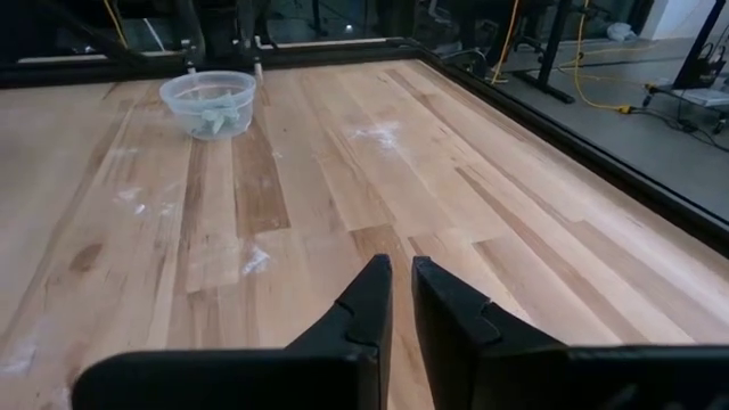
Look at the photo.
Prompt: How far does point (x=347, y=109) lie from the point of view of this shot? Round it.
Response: 51 cm.

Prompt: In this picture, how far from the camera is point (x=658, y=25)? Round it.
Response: 383 cm.

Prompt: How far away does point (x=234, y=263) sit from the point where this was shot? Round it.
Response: 27 cm.

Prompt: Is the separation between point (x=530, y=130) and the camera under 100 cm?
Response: Yes.

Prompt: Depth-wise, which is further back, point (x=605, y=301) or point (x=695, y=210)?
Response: Point (x=695, y=210).

